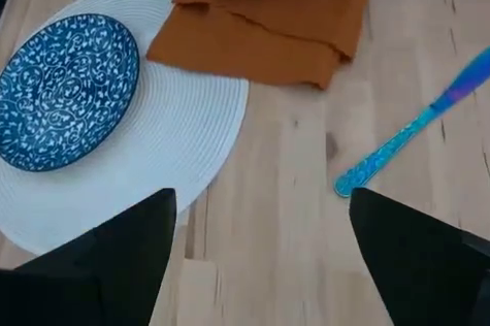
Horizontally in the frame, is the cloth at (266, 30) to the right or left of the hand?
A. left B. right
B.
which direction does the plate at (67, 83) have to move sideways to be centered in the pic?
A. left B. right
B.
On screen, must the cloth at (266, 30) move down or up to reach the plate at (67, 83)?
A. up B. down
B.
